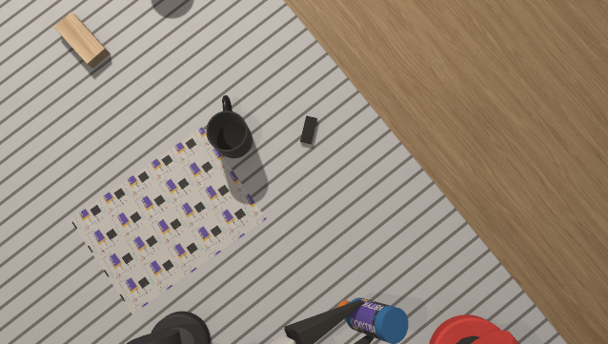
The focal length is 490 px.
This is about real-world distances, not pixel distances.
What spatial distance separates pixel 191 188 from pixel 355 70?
99.3cm

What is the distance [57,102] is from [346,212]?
0.58m

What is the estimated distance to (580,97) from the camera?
173.4 cm

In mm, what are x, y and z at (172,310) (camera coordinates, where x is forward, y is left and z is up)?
(882, 239, -250)

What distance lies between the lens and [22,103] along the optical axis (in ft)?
2.99

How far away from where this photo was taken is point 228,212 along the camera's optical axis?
0.90 metres

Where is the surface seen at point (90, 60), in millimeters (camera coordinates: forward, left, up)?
(892, 395, 205)

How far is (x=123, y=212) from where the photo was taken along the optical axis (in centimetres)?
89.6

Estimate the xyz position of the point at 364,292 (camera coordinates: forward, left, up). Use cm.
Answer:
(89.1, -10.8, -21.6)

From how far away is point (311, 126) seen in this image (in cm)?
90.6

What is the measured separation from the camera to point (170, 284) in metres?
0.89

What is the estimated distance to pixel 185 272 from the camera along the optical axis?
0.89 metres

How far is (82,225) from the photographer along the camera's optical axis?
0.89 m

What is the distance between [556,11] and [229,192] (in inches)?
57.66

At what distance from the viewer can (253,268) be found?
0.89 meters
